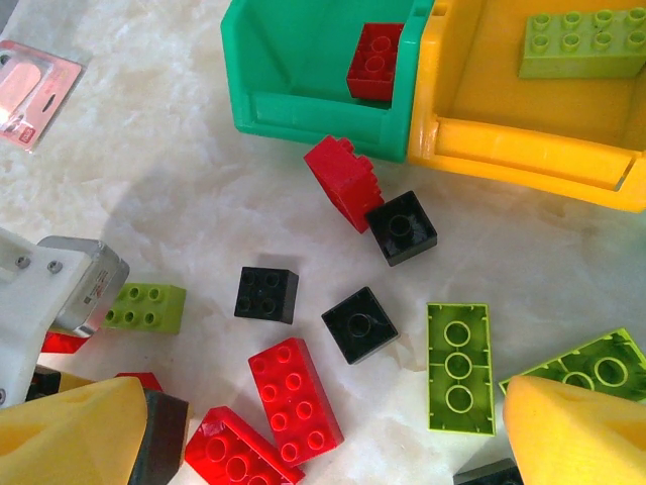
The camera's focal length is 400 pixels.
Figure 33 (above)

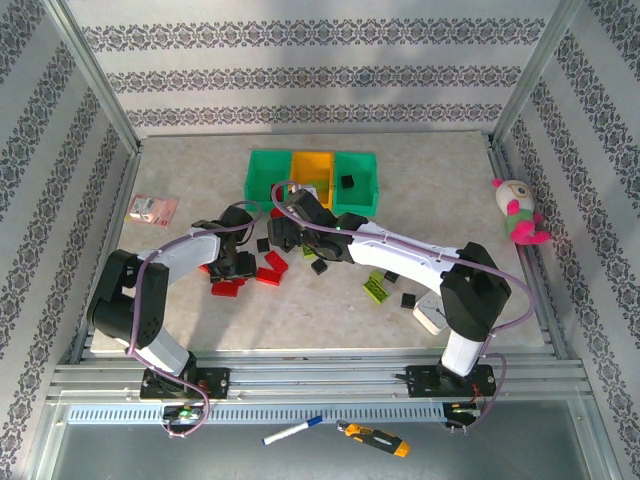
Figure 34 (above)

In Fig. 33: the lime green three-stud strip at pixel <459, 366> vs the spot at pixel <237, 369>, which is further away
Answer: The spot at pixel <237, 369>.
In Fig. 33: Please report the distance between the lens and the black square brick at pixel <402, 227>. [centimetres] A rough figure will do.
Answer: Approx. 23 cm.
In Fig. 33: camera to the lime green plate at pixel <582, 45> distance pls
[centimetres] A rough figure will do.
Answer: Approx. 23 cm.
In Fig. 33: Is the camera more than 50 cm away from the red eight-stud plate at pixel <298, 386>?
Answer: Nope.
